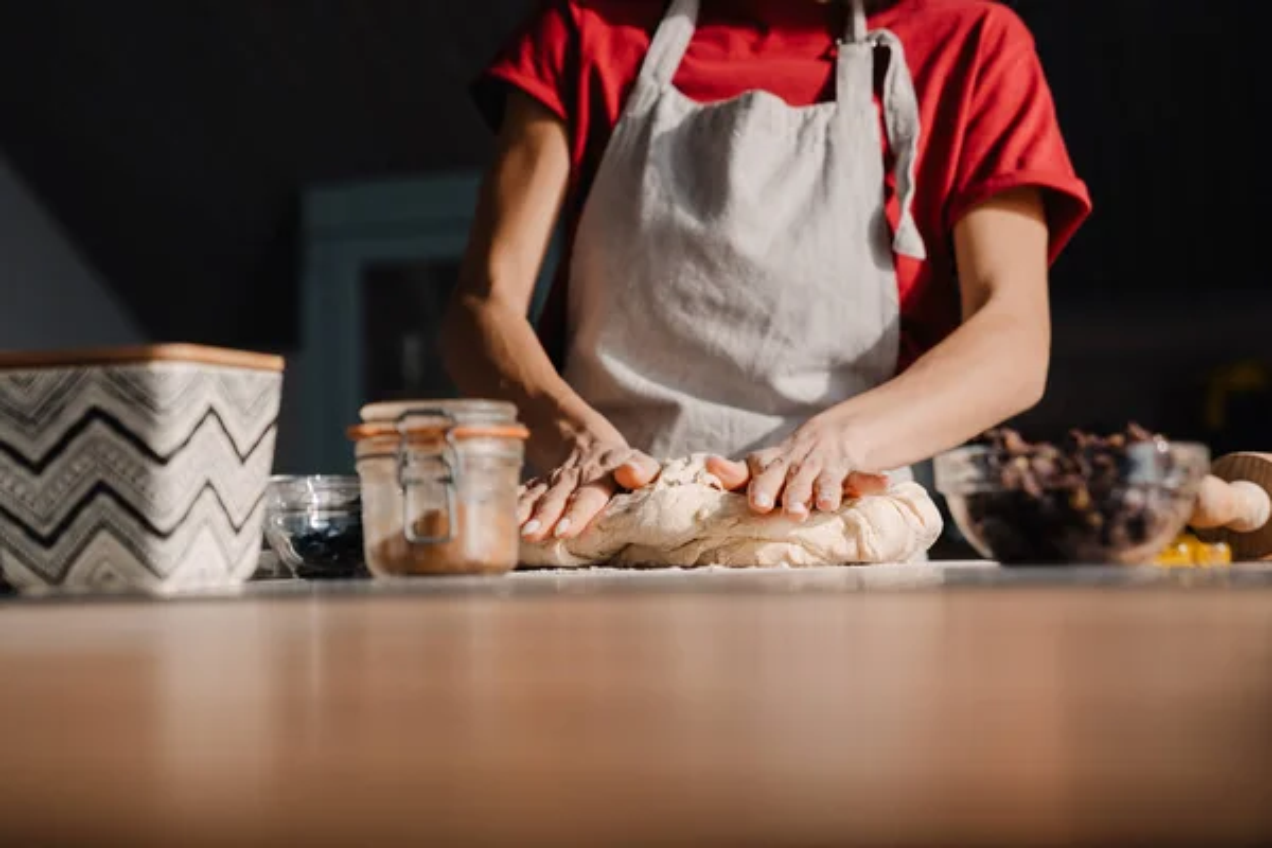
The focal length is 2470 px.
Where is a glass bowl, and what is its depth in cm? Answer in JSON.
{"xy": [1071, 501], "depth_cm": 147.3}
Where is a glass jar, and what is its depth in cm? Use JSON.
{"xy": [439, 486], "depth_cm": 140.1}
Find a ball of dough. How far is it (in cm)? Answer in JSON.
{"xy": [738, 533], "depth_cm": 170.2}
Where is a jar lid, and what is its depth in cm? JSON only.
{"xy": [433, 431], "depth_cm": 138.6}
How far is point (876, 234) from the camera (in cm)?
239.2
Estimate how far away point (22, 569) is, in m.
1.341
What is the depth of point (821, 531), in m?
1.695
